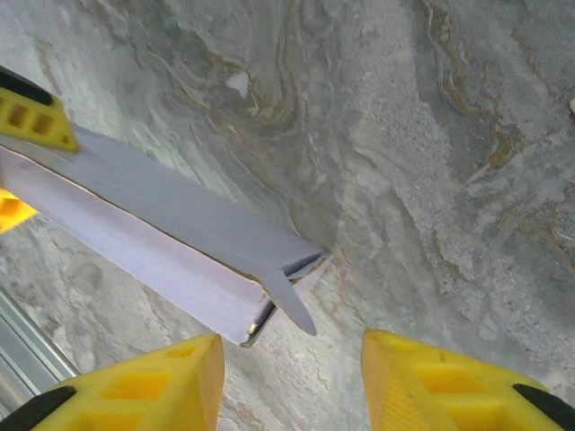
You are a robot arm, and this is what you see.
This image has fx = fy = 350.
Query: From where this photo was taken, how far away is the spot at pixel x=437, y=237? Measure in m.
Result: Depth: 0.240 metres.
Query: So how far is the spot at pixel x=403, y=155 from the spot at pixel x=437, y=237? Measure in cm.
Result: My estimate is 6.2 centimetres.
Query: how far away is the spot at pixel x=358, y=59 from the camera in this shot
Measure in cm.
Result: 25.9 centimetres from the camera.
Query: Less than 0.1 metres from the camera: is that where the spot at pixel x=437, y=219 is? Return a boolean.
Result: false
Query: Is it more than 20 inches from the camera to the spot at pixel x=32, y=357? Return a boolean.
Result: false
